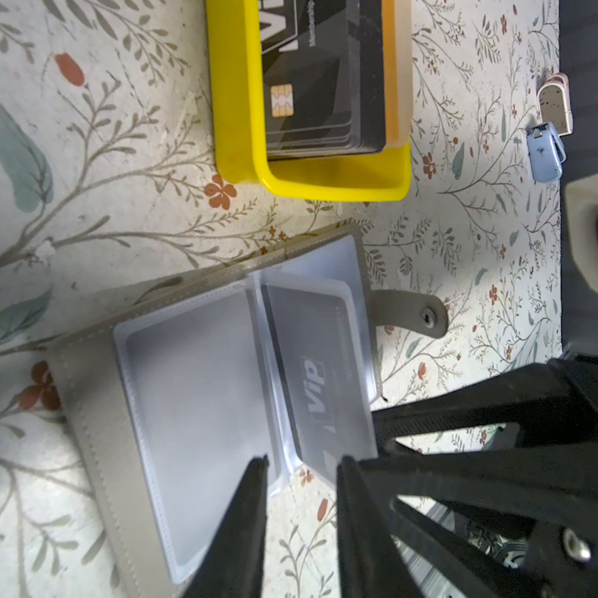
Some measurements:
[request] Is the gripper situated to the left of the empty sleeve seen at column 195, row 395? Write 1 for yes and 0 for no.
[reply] 0
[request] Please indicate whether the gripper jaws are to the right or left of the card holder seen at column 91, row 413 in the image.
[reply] right
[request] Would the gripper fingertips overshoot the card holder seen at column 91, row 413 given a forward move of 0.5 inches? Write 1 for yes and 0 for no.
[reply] 0
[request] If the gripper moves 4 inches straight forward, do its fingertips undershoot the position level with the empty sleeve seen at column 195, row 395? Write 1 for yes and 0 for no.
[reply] 0
